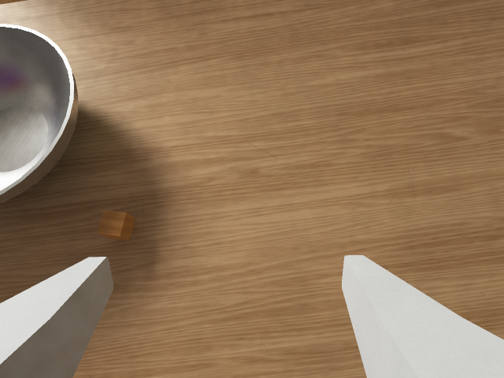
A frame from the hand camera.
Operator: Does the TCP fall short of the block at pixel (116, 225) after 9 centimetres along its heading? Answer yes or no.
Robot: yes
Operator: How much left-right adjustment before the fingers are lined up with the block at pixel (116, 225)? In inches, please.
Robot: left 3.8
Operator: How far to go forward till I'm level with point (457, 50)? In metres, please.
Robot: 0.259
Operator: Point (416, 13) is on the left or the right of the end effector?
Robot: right
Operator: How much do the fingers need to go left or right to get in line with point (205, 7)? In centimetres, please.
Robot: left 4.3
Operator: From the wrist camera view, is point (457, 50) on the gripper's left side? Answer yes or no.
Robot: no
